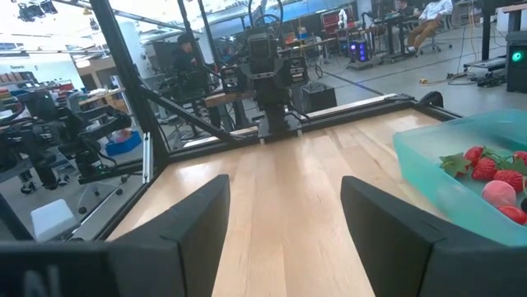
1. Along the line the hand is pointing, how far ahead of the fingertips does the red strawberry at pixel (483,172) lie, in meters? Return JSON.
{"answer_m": 0.237}
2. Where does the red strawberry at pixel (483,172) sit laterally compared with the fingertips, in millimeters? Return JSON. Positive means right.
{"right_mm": 293}
